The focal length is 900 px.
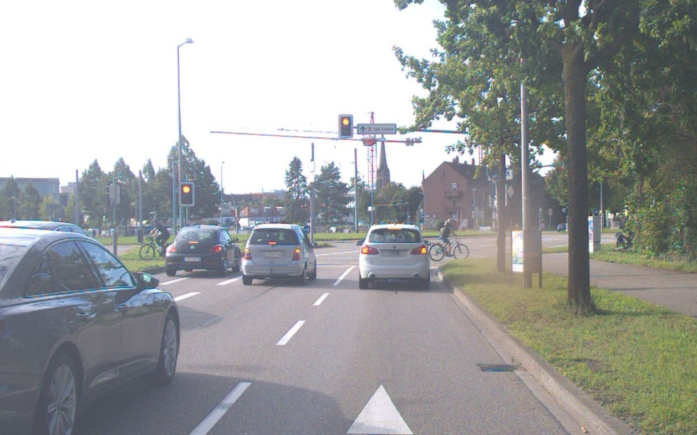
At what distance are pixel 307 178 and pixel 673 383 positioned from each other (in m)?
48.0

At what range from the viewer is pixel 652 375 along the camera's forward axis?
27.0ft

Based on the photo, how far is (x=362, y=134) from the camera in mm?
39599

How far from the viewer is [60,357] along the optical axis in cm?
608

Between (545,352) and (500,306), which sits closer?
(545,352)

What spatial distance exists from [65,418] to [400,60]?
1788 cm

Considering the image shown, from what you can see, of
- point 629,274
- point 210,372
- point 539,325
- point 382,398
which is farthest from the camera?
point 629,274

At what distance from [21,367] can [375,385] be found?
4.20 metres

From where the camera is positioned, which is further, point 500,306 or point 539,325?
point 500,306

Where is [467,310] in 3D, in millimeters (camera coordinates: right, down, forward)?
(2250, 1682, 16818)

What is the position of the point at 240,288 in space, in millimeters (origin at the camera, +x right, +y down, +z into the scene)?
(-2712, 1716, 22828)

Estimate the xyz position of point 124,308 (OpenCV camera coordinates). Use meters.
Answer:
(-1.77, 0.69, 7.23)

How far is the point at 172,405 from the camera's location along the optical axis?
7956 mm

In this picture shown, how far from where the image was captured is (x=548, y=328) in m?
12.1

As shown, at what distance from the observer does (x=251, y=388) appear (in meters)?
8.71

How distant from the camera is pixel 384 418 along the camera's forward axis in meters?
7.33

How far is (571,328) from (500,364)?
2.29m

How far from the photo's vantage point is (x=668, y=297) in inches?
630

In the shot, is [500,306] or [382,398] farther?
[500,306]

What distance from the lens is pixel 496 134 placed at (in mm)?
20525

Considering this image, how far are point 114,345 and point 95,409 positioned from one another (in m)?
0.75

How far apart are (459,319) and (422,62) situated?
9.16 m

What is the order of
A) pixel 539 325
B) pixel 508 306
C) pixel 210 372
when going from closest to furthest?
pixel 210 372, pixel 539 325, pixel 508 306
